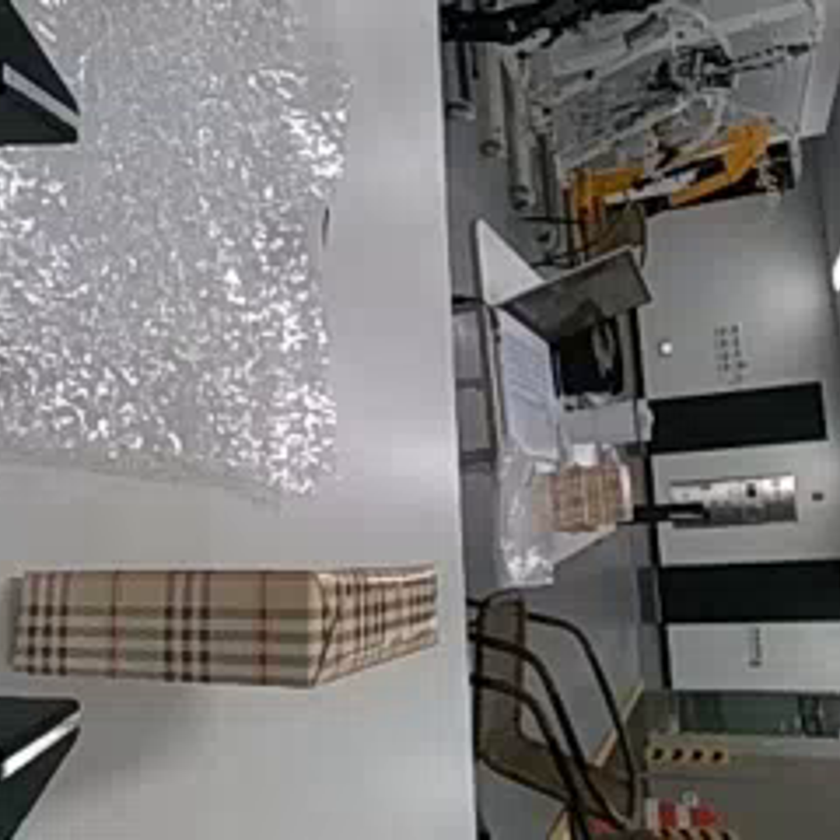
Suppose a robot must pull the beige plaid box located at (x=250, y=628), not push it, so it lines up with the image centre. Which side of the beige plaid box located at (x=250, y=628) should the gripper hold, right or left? Right
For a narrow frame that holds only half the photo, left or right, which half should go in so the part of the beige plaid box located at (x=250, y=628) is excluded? Right
